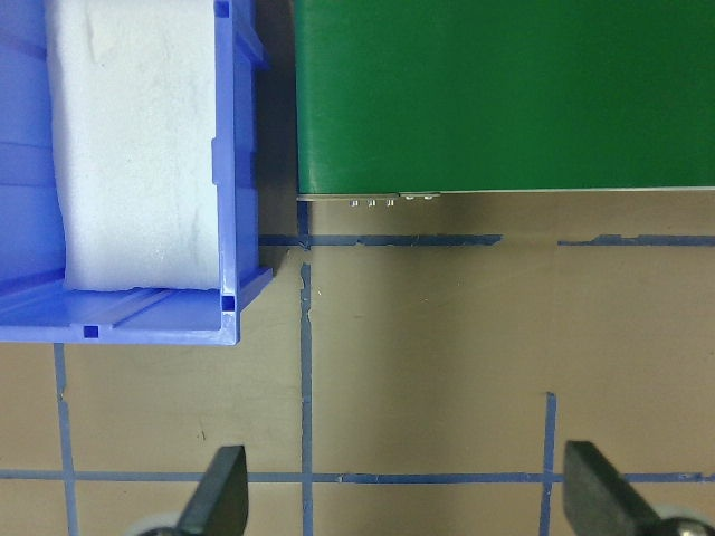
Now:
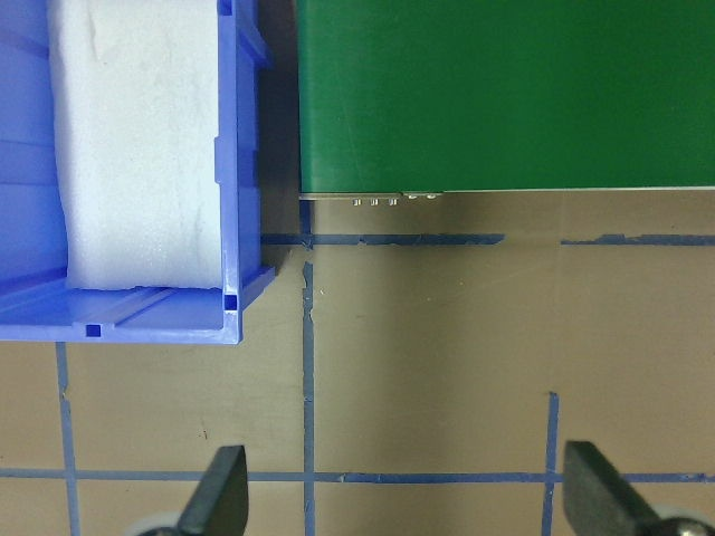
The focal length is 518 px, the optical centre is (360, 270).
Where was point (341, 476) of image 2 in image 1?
[339, 476]
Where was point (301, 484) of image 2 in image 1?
[299, 484]
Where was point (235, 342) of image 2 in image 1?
[232, 343]
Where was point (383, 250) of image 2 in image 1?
[381, 251]
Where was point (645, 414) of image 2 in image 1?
[642, 414]
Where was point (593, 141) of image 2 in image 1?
[590, 142]
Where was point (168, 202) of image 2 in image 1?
[166, 203]
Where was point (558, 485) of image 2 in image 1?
[556, 485]
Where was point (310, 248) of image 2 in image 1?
[307, 249]
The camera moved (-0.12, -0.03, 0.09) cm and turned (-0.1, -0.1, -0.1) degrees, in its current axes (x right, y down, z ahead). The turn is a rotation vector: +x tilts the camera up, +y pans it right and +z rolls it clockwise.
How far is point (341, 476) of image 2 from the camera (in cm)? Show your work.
In image 1: (339, 476)
Lens distortion: small
Without the rotation = (339, 476) rotated by (0.1, 0.1, 0.1) degrees = (340, 475)
Disparity in x = 340 − 341 = -1 px, too small to triangulate
Depth ≈ 51.8 cm
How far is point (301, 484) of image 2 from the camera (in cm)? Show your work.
In image 1: (299, 484)
Lens distortion: small
Without the rotation = (299, 484) rotated by (0.1, 0.1, 0.1) degrees = (300, 483)
Disparity in x = 300 − 301 = -1 px, too small to triangulate
Depth ≈ 51.9 cm
